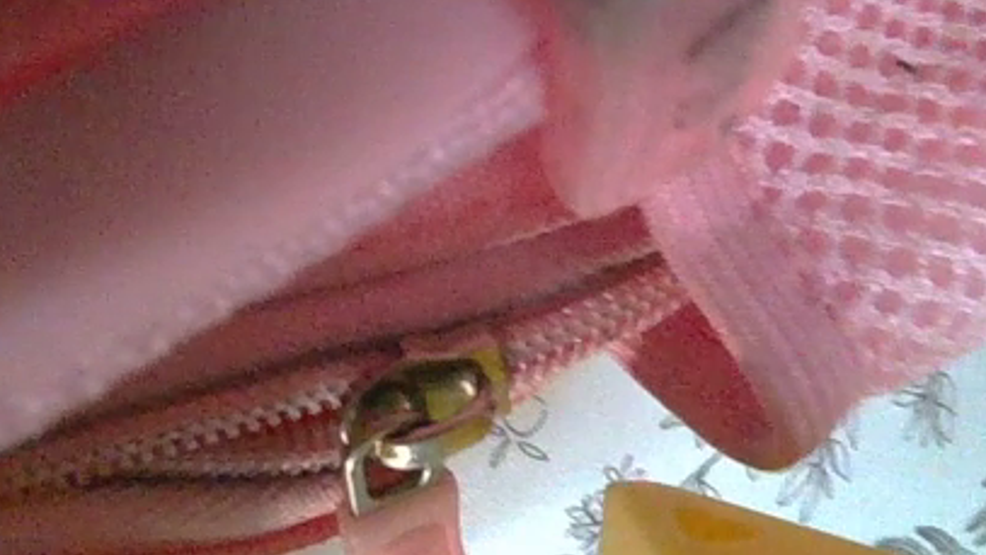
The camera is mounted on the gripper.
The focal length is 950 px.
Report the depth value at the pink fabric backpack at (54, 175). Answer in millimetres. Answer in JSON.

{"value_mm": 55}

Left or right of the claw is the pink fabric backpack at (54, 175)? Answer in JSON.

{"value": "left"}

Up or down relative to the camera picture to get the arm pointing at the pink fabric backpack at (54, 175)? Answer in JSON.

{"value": "up"}

